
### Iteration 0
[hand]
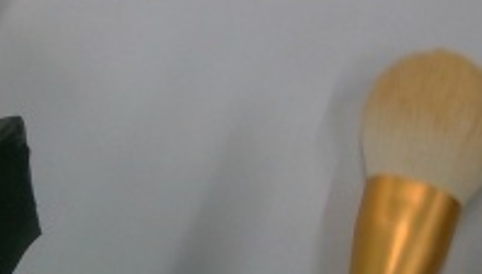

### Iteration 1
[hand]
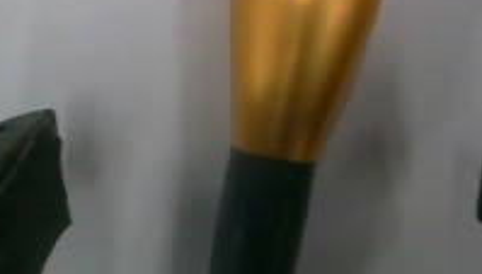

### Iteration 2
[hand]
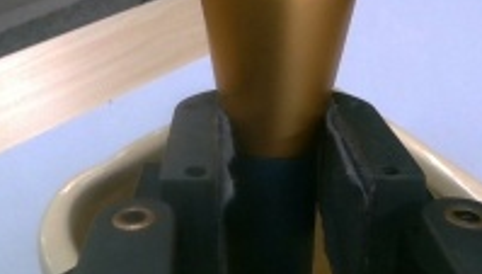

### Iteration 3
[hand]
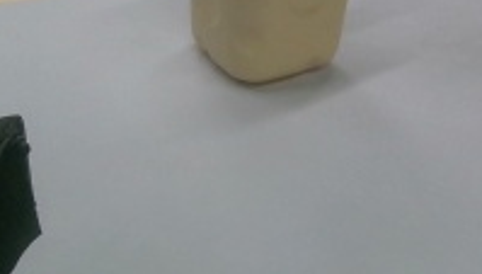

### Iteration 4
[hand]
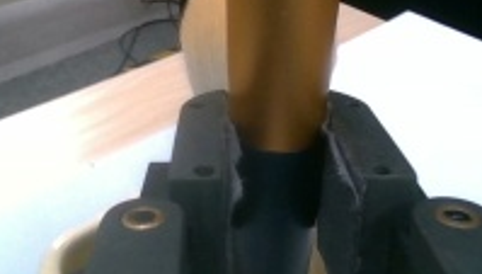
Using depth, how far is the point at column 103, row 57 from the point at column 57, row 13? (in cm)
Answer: 24.5 cm
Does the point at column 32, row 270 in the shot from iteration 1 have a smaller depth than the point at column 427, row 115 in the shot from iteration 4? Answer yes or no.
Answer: Yes
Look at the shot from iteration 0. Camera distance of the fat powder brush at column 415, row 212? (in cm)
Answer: 15.9 cm
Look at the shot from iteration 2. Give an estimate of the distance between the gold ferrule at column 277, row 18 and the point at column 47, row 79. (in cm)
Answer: 27.9 cm
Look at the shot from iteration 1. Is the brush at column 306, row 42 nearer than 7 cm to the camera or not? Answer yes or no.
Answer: No
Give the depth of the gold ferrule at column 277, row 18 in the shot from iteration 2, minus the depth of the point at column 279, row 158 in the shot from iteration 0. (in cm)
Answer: -11.2 cm
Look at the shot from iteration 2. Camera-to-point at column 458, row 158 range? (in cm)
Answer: 27.9 cm
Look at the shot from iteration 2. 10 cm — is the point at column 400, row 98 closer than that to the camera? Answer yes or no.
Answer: No
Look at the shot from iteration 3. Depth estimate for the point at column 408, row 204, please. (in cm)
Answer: 25.3 cm
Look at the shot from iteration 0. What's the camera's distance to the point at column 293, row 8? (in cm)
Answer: 21.6 cm
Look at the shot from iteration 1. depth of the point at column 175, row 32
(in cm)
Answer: 11.0 cm
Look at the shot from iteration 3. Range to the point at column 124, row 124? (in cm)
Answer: 28.9 cm
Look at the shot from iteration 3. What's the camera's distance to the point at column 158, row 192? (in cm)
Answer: 24.8 cm
